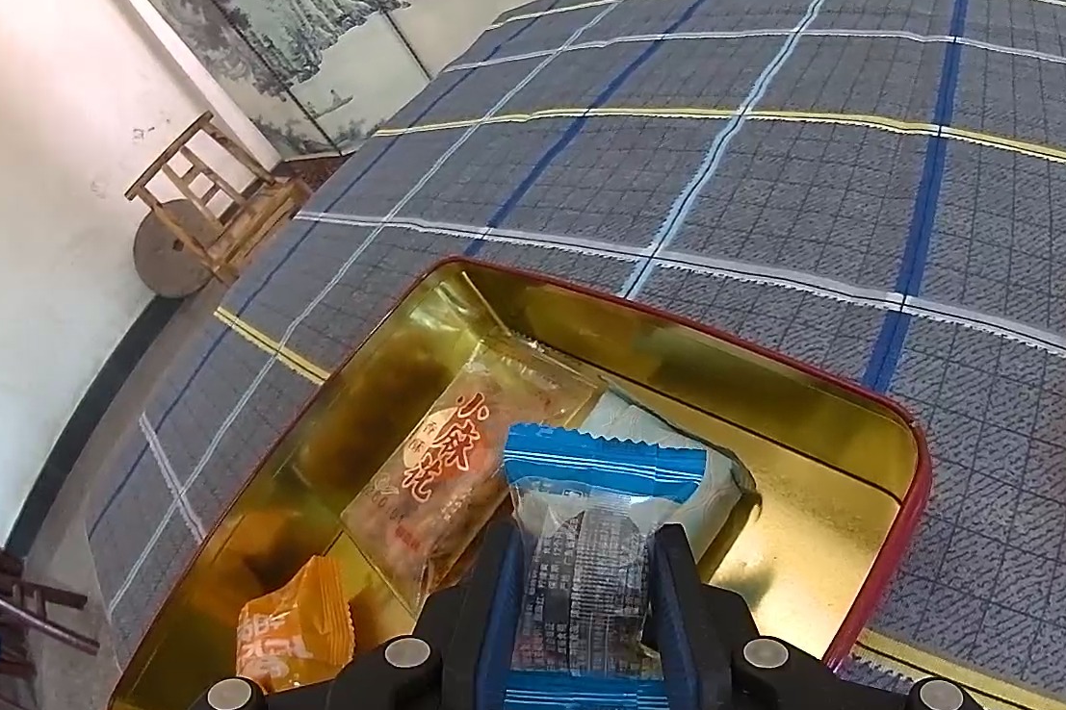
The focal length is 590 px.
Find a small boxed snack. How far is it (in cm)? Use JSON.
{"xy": [435, 492], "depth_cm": 18.7}
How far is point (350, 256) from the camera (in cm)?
35.9
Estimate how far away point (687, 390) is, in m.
0.176
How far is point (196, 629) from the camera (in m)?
0.177
